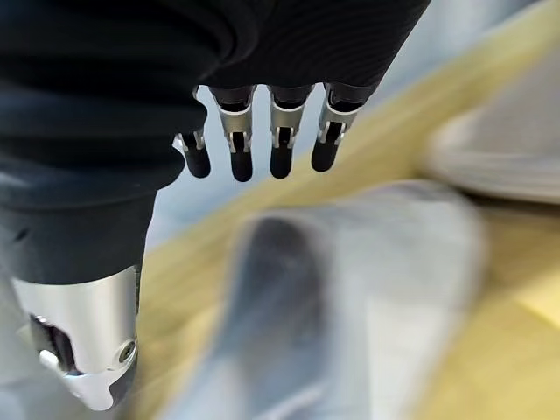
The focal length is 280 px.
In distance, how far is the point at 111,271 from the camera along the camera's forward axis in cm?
6.1

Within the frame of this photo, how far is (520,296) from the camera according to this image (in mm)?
135

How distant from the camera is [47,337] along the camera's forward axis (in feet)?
0.201

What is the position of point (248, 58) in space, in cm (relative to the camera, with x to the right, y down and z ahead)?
(-0.5, -4.0, 6.7)

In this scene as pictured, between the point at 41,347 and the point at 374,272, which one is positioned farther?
the point at 374,272

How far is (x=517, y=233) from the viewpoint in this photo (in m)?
0.157

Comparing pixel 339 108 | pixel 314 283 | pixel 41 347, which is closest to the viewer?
pixel 41 347

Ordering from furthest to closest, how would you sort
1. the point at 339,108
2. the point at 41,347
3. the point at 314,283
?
1. the point at 314,283
2. the point at 339,108
3. the point at 41,347

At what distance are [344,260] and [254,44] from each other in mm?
134

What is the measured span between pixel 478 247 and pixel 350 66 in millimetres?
145

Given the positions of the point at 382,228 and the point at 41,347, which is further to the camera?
the point at 382,228

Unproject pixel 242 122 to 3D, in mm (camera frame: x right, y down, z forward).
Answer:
(-12, -52, 141)

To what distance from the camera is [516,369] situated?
0.116m

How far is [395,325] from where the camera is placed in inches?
5.72

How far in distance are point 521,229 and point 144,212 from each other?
19.7 cm

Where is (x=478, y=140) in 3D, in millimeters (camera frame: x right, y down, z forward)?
(146, -57, 191)

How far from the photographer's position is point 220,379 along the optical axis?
0.501 ft

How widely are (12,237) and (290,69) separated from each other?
0.073 meters

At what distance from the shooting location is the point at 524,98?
164 millimetres

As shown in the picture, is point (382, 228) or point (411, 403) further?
point (382, 228)

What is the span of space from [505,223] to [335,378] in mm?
136

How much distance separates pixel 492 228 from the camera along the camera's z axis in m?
0.167
